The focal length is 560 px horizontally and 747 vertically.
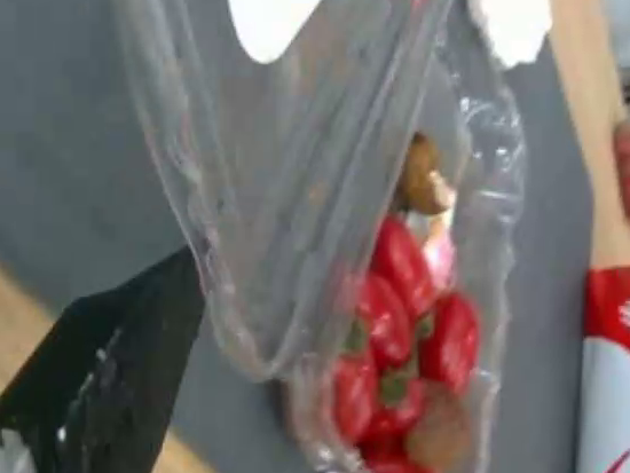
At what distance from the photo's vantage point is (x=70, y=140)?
0.14 m

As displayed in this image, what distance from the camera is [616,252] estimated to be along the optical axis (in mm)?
626

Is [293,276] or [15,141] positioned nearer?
[15,141]

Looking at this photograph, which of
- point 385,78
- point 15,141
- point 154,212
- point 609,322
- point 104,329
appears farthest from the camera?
point 609,322

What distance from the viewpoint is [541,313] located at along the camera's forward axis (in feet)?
1.23

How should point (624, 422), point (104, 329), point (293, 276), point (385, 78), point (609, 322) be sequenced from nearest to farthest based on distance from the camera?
point (104, 329) → point (293, 276) → point (385, 78) → point (624, 422) → point (609, 322)

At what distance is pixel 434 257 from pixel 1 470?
17.1 centimetres

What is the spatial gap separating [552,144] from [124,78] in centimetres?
38.0

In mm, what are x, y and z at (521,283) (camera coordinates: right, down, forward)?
(135, 23, 352)

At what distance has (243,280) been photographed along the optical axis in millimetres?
172

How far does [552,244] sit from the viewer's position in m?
0.41

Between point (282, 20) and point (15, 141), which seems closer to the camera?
point (15, 141)

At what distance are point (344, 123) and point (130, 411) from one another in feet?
0.46

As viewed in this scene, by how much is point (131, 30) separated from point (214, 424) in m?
0.08

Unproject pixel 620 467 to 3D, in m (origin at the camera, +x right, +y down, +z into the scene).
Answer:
(0.208, 0.119, 0.355)

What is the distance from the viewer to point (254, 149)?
0.595 ft

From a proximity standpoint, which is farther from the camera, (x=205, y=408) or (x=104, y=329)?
(x=205, y=408)

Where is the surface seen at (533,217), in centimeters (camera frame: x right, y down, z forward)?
(15.5, -1.1, 38.4)

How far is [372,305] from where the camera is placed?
182 mm

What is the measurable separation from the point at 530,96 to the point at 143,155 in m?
0.34

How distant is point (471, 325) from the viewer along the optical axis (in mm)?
215

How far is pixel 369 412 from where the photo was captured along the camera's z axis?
0.538 feet

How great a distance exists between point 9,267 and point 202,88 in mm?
65
